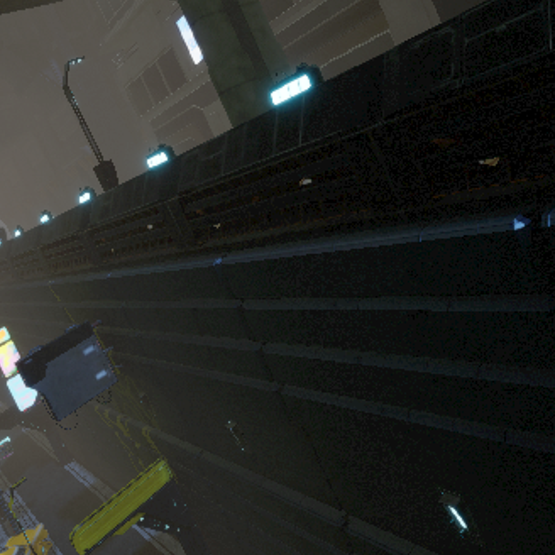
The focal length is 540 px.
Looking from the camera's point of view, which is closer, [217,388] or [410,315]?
[410,315]

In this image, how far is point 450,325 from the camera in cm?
708

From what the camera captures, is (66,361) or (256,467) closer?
(256,467)

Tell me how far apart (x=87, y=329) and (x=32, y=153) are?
49205 mm

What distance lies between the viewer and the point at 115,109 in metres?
44.9

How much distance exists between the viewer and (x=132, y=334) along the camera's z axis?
52.3 feet

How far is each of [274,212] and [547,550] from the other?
616 centimetres

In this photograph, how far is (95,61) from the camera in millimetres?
44069

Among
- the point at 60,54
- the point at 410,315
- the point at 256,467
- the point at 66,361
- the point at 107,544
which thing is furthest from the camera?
the point at 60,54

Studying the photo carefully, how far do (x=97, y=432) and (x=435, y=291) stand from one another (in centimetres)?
2246

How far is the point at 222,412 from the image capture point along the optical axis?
46.6 ft

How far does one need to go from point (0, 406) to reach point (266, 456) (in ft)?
158

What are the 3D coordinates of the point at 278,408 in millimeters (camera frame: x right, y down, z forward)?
(-43, 2564, 11448)

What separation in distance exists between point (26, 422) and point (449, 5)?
31.7 m

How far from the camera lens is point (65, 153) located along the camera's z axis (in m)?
51.0

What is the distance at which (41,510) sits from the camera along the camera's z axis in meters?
30.7

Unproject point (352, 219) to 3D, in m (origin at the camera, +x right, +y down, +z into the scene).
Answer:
(1.08, -0.90, 8.06)

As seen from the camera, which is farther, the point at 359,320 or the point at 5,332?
the point at 5,332

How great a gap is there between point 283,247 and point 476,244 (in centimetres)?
351

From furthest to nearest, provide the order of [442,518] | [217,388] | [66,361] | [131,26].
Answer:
[131,26]
[66,361]
[217,388]
[442,518]

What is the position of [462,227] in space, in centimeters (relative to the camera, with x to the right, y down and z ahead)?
(205, -60, 629)

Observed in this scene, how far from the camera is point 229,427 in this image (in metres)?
13.9

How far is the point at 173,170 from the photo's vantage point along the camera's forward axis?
39.8ft
